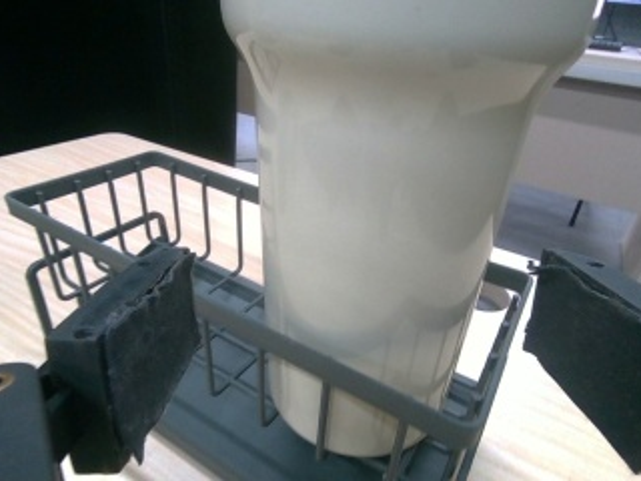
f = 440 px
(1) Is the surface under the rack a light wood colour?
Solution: Yes, it is.
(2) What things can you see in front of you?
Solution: A pale container, a dark wire basket, a wooden table and gripper fingers.
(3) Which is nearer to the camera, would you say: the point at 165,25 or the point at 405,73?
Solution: the point at 405,73
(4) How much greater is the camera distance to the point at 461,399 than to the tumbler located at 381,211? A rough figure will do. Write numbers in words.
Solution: four inches
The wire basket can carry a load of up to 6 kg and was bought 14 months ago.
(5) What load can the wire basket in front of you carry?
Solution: The wire basket can carry up to 6 kg.
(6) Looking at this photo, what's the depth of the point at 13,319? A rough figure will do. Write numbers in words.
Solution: eleven inches
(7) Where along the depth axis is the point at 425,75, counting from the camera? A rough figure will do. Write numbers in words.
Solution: four inches
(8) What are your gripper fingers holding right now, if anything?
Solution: Nothing; they're open.
